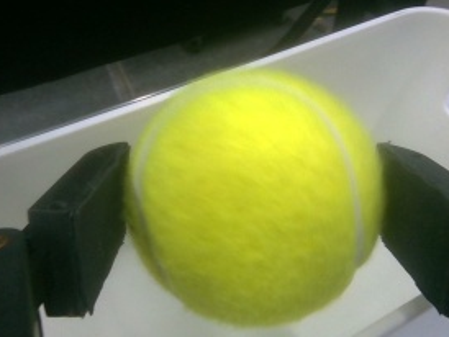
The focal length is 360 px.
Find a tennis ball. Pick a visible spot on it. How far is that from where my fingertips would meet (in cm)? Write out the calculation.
Where the fingertips would meet: at (247, 161), depth: about 11.2 cm
Tennis ball: at (254, 193), depth: about 7.3 cm
Forward = object depth - fingertip depth = 7.3 - 11.2 = -3.9 cm
Right of the fingertips: about -0.2 cm
Down from the fingertips: about 0.4 cm
Straight-line distance = sqrt(forward^2 + right^2 + down^2) = sqrt((-3.9)^2 + (-0.2)^2 + 0.4^2) = 3.9 cm
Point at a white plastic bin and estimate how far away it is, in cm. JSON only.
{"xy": [392, 62], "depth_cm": 17.5}
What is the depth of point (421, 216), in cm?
7.7
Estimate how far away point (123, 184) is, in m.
0.08
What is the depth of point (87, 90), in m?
1.26
